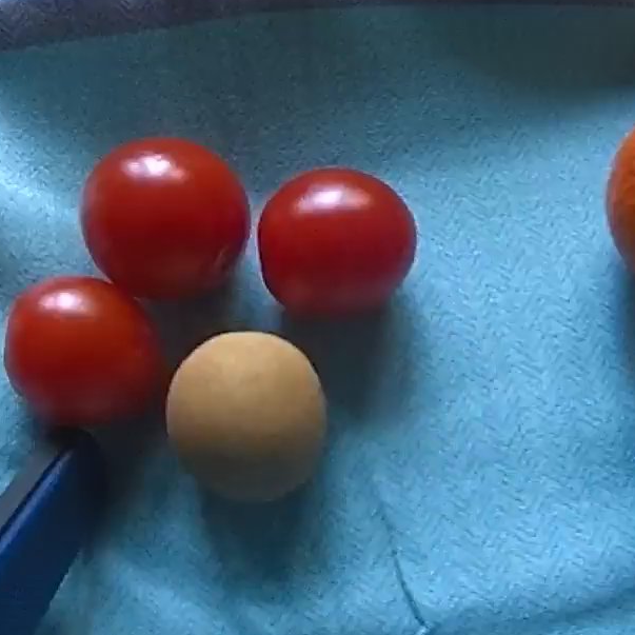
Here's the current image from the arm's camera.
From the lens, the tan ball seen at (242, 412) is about 9.3 cm away.
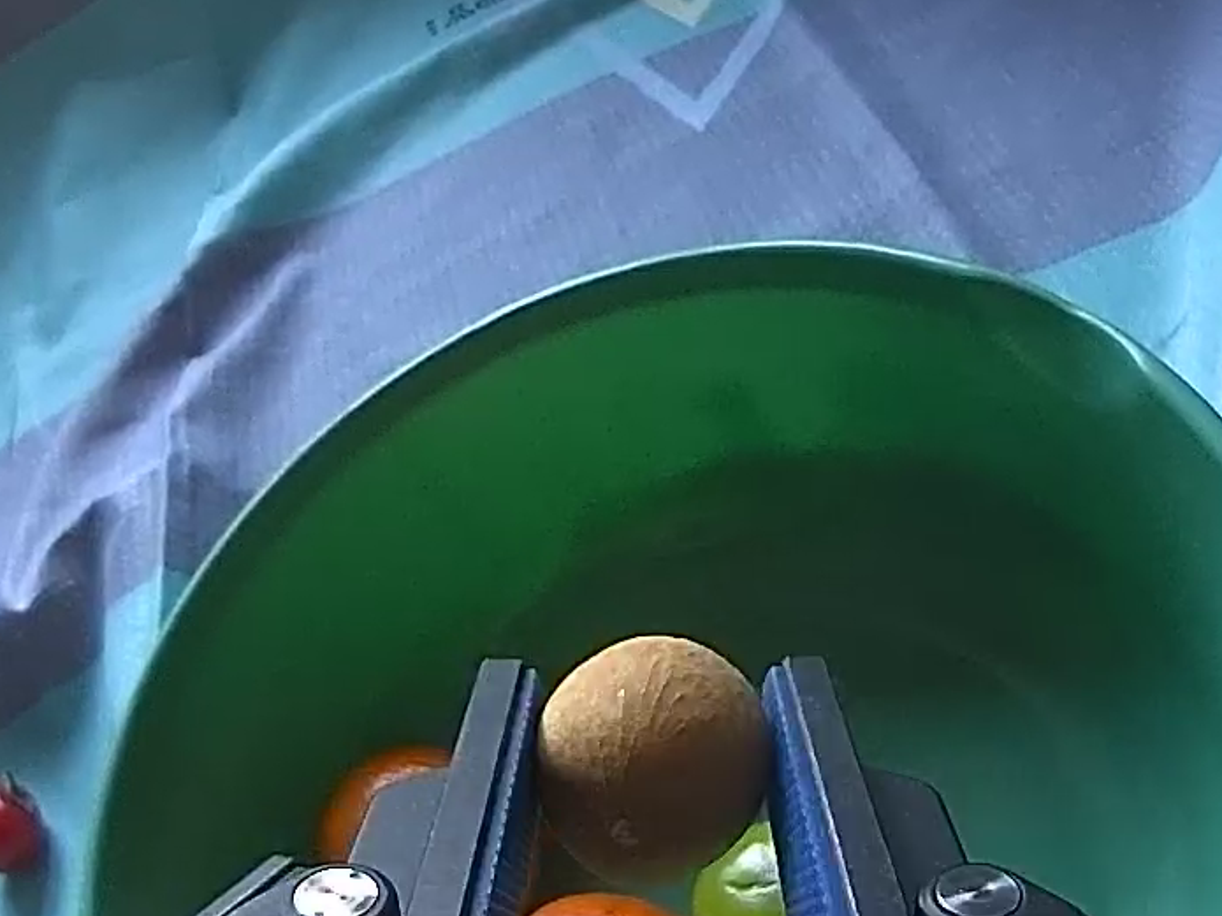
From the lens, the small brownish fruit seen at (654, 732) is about 10.4 cm away.
